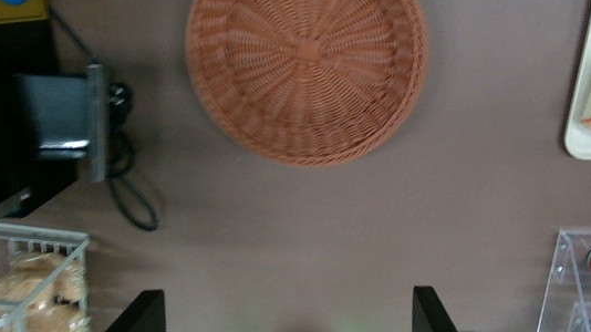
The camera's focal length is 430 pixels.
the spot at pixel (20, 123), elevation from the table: 0.102 meters.
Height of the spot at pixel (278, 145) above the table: 0.038 meters.
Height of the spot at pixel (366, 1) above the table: 0.016 meters.
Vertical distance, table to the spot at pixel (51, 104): 0.082 meters.
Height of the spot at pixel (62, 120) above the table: 0.078 meters.
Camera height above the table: 0.582 meters.
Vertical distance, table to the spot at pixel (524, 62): 0.000 meters.
